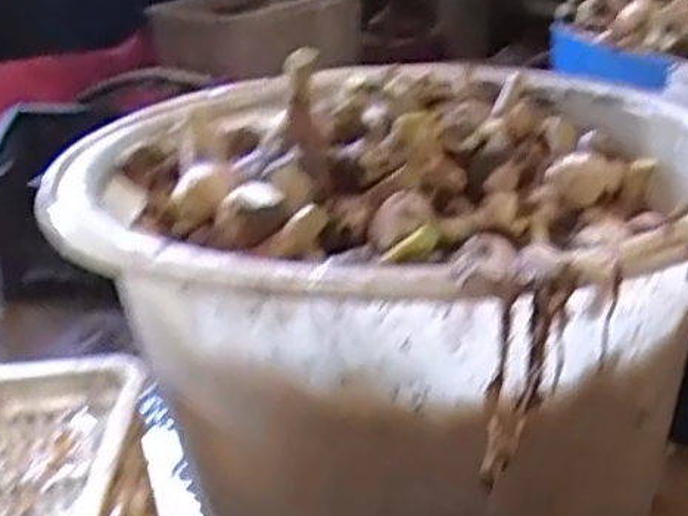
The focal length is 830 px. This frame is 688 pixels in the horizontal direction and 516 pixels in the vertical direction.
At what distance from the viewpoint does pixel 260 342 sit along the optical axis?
0.59 m

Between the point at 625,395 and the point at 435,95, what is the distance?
47.8 cm

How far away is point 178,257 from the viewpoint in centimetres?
57.9

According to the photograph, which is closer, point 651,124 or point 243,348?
point 243,348

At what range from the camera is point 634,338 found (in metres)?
0.62

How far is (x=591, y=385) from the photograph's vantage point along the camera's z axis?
2.056 feet

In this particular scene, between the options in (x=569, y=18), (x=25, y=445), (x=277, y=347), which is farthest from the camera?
(x=569, y=18)

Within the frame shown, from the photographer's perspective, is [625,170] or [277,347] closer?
[277,347]

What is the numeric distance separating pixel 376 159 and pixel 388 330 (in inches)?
10.43

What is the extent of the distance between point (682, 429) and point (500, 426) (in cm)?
56.8

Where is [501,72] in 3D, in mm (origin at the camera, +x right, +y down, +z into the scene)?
(192, -223, 1009)

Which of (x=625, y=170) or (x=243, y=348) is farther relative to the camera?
(x=625, y=170)

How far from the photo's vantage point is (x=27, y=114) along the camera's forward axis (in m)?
1.46

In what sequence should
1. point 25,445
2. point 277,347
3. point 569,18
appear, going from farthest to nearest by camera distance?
1. point 569,18
2. point 25,445
3. point 277,347

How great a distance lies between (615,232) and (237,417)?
393 mm

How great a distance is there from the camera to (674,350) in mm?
644

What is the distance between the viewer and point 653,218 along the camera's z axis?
2.658 ft

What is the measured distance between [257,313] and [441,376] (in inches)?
5.34

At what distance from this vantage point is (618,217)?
0.81m

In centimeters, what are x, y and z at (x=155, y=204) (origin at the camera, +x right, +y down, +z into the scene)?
(-18.1, -5.0, 82.6)

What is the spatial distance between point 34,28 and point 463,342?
183.7cm

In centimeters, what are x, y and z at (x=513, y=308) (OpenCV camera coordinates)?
(10.9, 3.3, 52.2)

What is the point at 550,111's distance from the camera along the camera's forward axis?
96.6 centimetres
